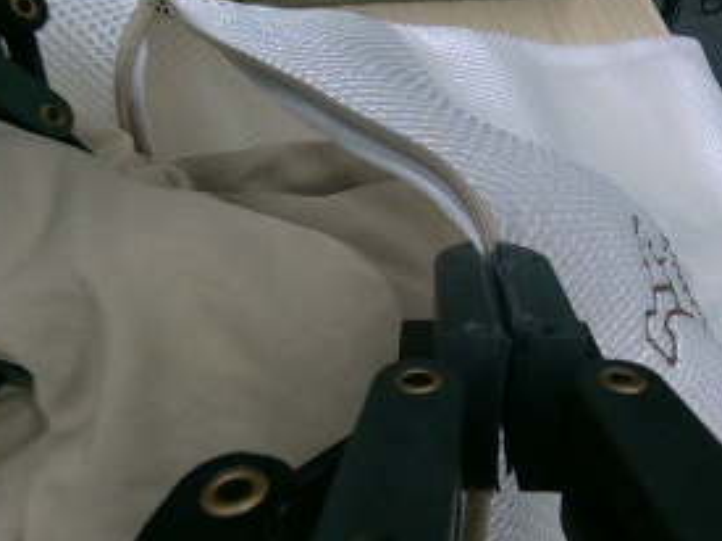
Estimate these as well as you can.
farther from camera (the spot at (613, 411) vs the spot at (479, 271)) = the spot at (479, 271)
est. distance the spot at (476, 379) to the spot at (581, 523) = 2.2 cm
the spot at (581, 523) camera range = 6.9 cm
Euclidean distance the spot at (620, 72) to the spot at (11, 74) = 36.2 cm
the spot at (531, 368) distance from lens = 7.6 cm
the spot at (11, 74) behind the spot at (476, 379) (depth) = 4.9 cm
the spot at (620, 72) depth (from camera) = 37.0 cm
